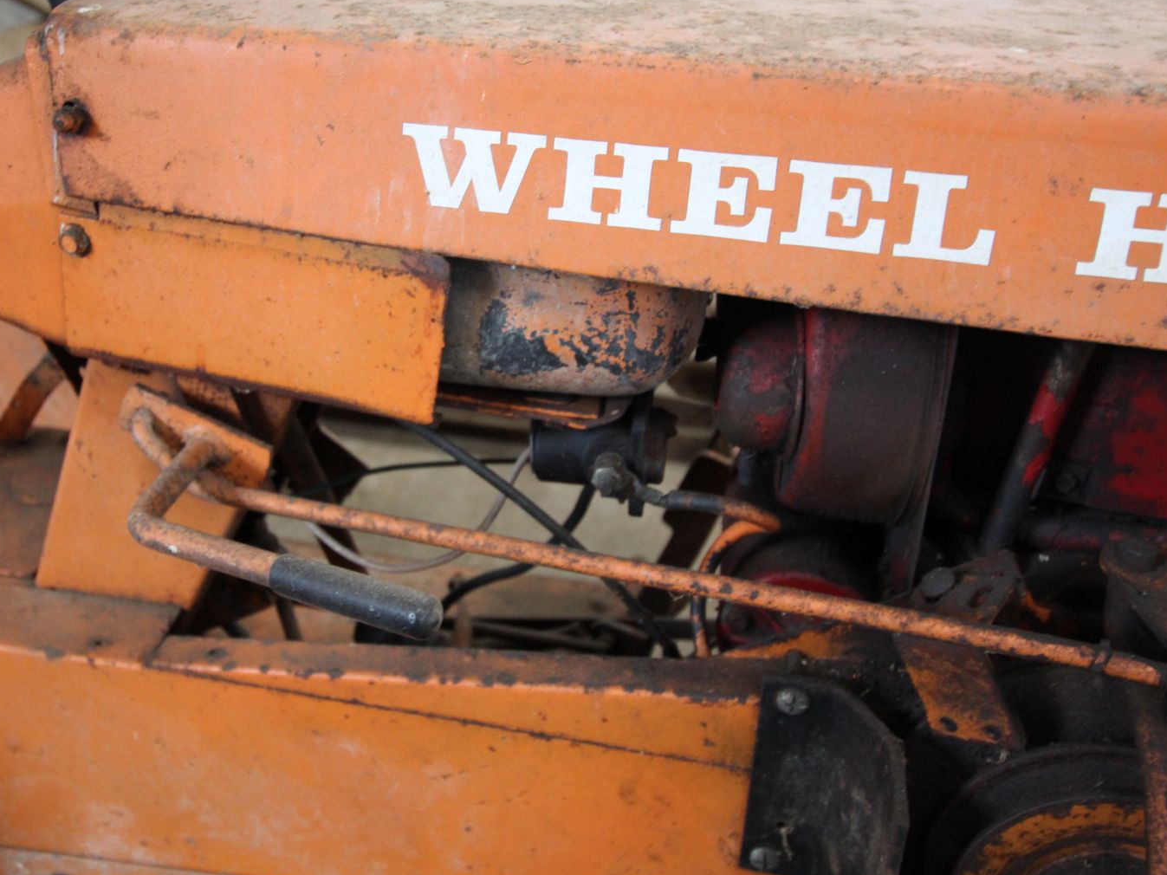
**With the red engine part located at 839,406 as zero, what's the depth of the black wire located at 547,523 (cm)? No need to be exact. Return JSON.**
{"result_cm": 11}

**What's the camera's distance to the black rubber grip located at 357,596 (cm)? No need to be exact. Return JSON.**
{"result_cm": 66}

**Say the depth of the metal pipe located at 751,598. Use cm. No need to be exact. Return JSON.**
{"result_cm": 72}

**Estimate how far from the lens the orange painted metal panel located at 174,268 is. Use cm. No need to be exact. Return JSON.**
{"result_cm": 76}

